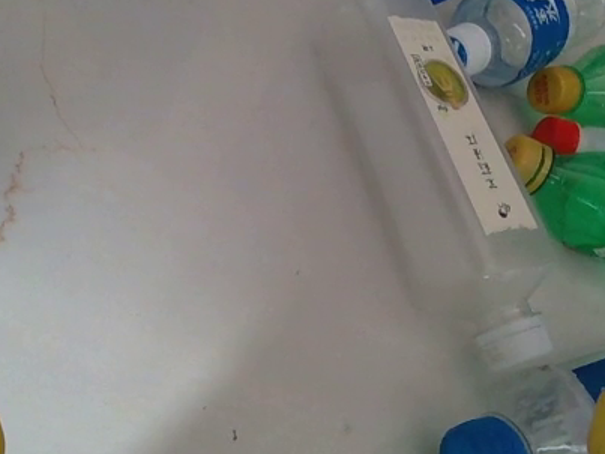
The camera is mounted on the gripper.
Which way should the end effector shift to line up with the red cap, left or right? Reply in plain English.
Right, that's it.
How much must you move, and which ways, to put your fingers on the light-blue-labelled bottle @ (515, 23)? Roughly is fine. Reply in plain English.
The light-blue-labelled bottle @ (515, 23) is 13 cm right, 2 cm up and 29 cm forward.
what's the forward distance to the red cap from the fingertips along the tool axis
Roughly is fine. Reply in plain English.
The red cap: 28 cm.
